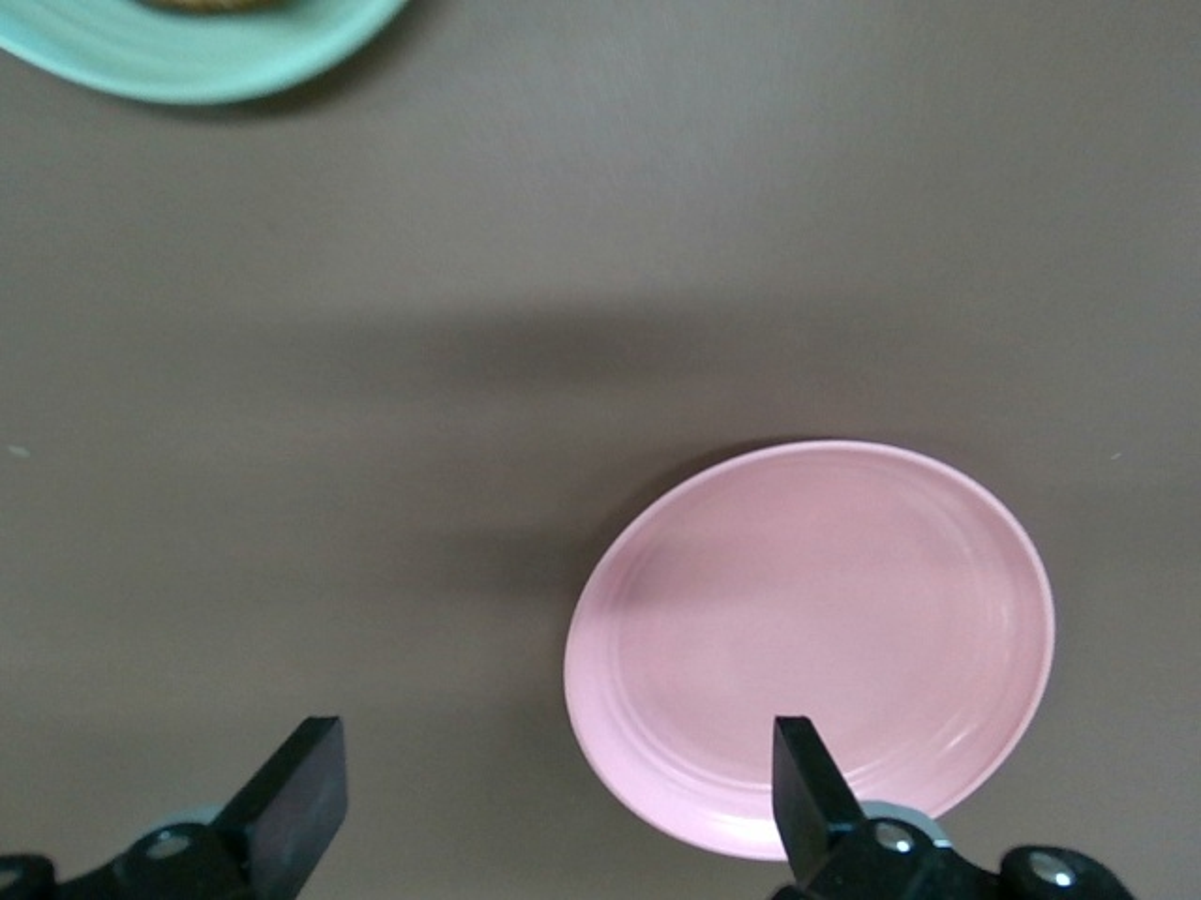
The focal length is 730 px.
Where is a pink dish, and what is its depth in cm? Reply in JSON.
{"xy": [813, 647], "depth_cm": 31.8}
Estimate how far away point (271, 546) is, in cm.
30.1
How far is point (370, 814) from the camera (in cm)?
34.8
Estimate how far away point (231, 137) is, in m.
0.25
